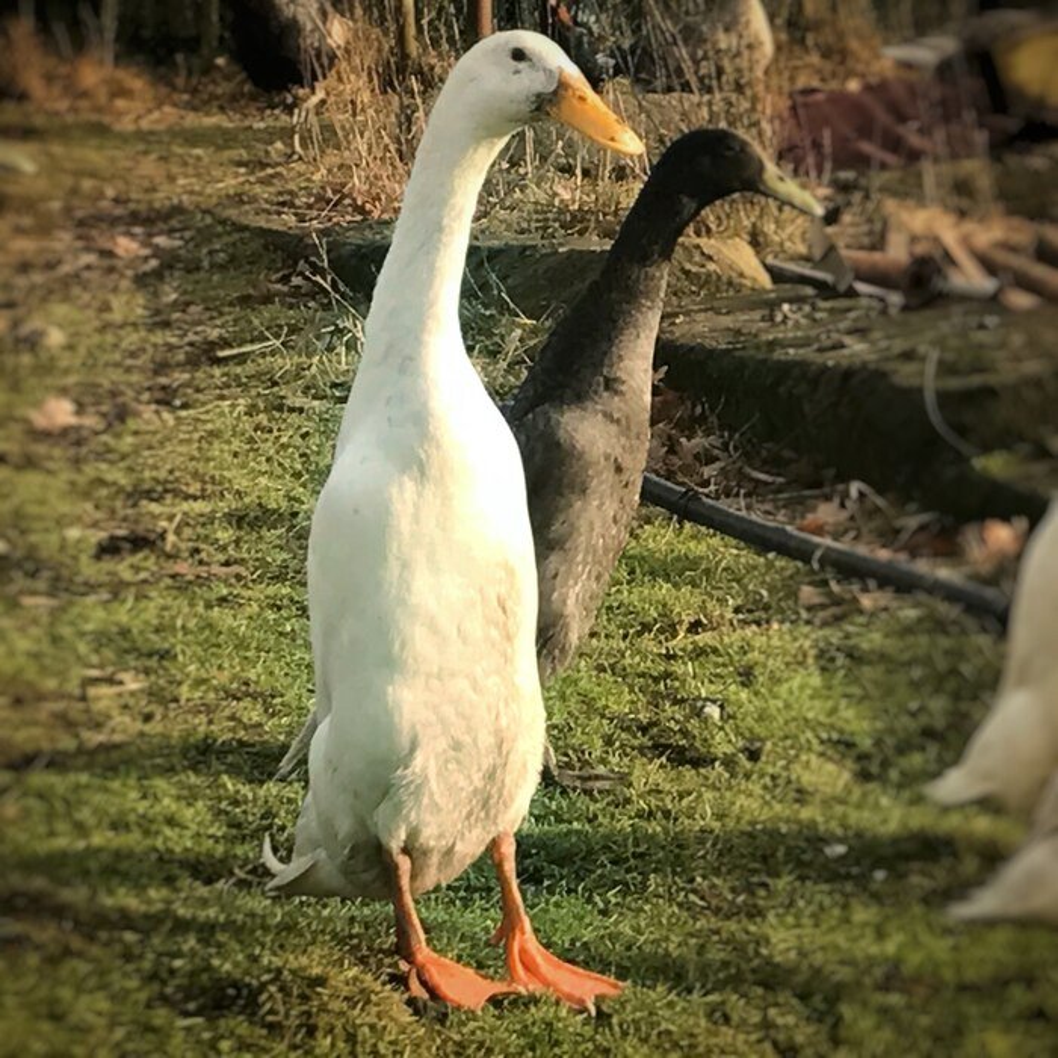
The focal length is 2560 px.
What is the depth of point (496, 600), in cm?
223.7
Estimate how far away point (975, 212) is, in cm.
194.9
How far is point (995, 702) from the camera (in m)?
1.906
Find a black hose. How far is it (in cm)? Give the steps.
Pixel: (819, 550)
Opposite edges: (641, 493), (1007, 611)
Apparent size = sqrt((1007 - 641)^2 + (611 - 493)^2) = 385 px
Actual size ≈ 32.0 cm
Depth = focal length * actual size / apparent size = 2560 * 32.0 / 385 = 212.8 cm
